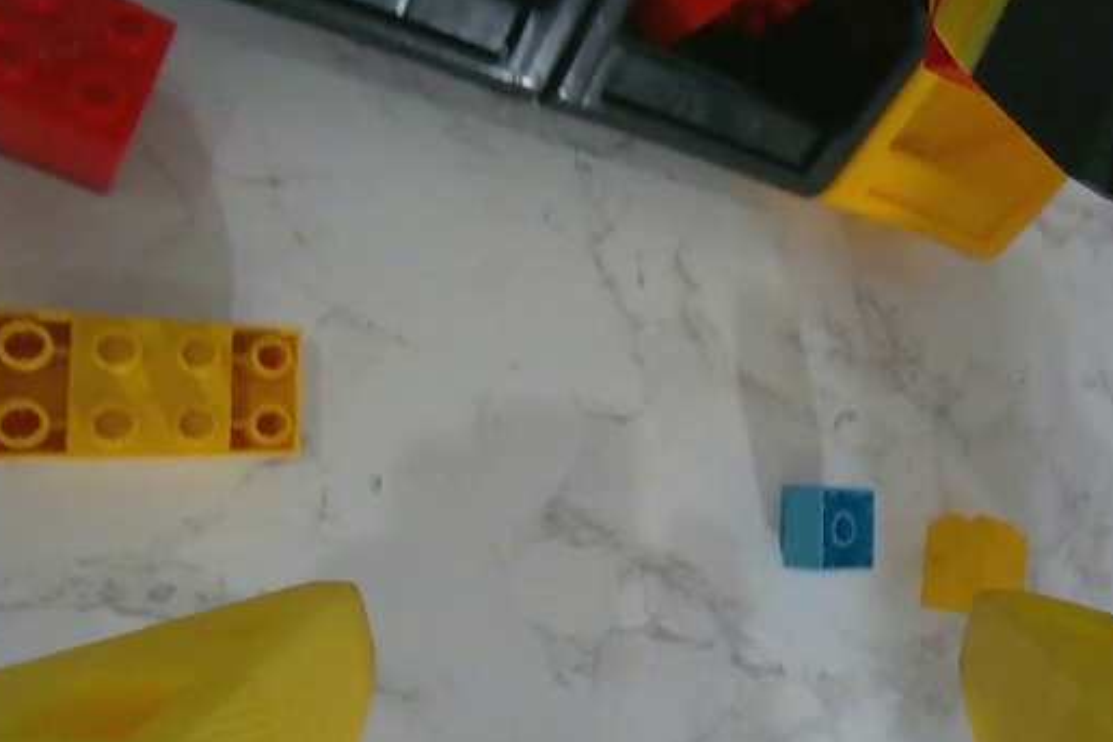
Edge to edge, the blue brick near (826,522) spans 3.7 centimetres.
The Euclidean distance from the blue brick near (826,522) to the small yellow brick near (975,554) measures 9.5 centimetres.
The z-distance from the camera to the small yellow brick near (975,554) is 36.8 centimetres.
